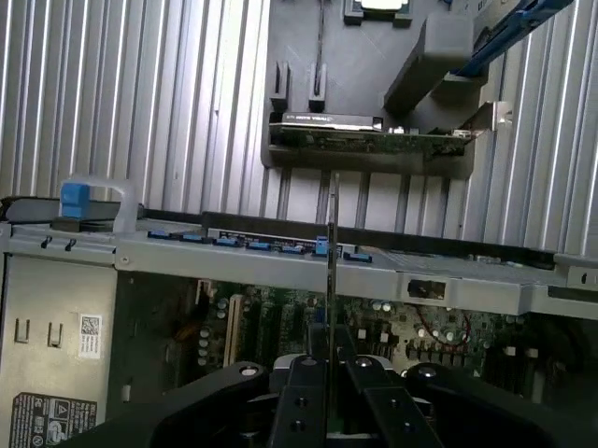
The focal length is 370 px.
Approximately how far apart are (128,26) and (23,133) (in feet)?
0.502

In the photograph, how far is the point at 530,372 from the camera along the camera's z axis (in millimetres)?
345

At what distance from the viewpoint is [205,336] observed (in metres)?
0.351

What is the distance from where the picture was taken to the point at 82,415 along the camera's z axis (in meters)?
0.212

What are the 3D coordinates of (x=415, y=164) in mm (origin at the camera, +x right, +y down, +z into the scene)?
(114, -62, 358)

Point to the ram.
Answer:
(332, 260)

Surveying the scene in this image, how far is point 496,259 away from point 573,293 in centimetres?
13.1

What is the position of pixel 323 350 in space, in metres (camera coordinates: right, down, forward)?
(0.009, 0.041, 0.124)

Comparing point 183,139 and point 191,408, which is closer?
point 191,408

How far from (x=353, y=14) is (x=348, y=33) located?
0.017m

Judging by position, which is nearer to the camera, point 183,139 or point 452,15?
point 452,15

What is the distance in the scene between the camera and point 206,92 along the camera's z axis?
1.204 ft

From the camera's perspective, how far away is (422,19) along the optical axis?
35.0 centimetres

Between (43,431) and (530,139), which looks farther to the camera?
(530,139)

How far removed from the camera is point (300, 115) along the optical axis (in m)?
0.290

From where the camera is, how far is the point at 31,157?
14.68 inches

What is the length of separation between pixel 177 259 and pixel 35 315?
93 mm

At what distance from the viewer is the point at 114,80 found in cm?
36.8
